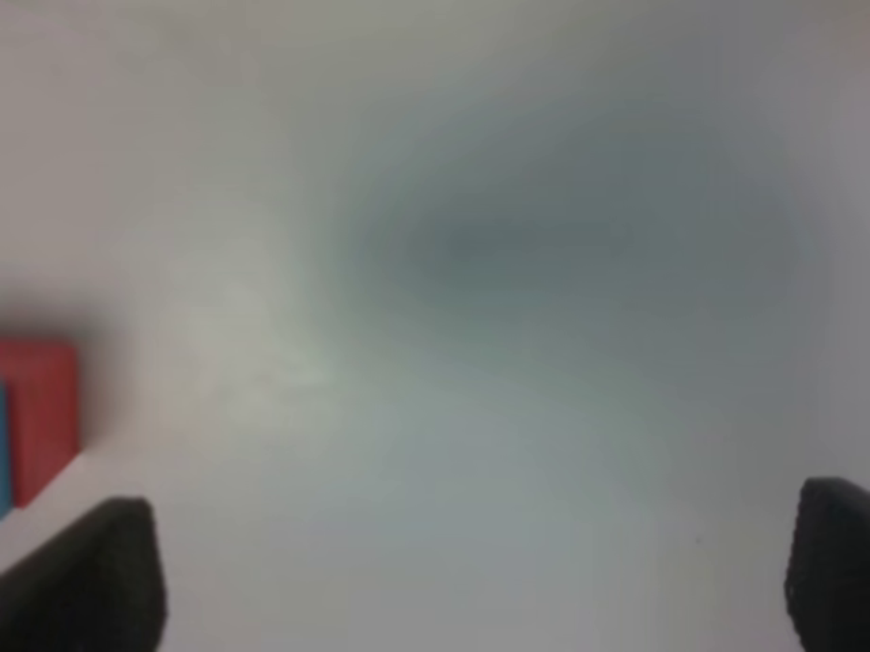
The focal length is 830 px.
[request] How far past the fingertips, in the pointing direction, is the red cube? Report lengths in m. Just the number.
[reply] 0.115
[request] Camera view: the red cube left or right of the gripper?
[reply] left
